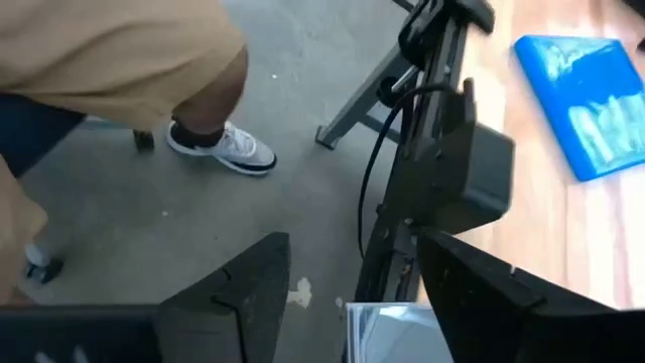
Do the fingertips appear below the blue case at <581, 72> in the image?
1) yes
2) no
1) yes
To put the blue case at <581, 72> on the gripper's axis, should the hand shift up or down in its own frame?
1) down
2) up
2) up
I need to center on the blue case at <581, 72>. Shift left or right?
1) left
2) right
2) right
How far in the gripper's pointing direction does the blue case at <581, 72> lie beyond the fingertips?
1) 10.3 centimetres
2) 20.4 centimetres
2) 20.4 centimetres
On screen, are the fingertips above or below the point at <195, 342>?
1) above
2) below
1) above
